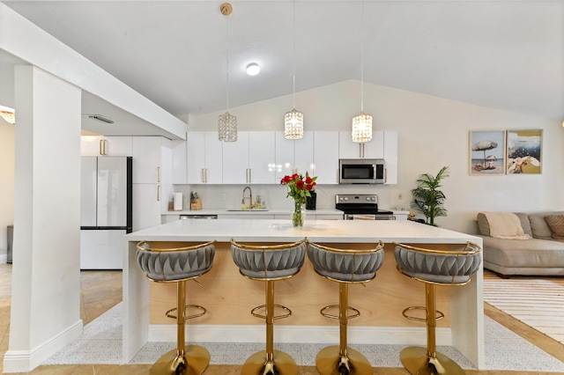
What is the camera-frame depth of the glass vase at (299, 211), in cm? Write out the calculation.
Edges: (299, 199), (297, 227)
Physical size across the view ≈ 24.6 cm
Apparent size = √((299 − 297)² + (227 − 199)²) = 28 px
Focal length ≈ 240 px
Distance from the camera = focal length × physical size / apparent size = 240 × 24.6 / 28 = 210.9 cm
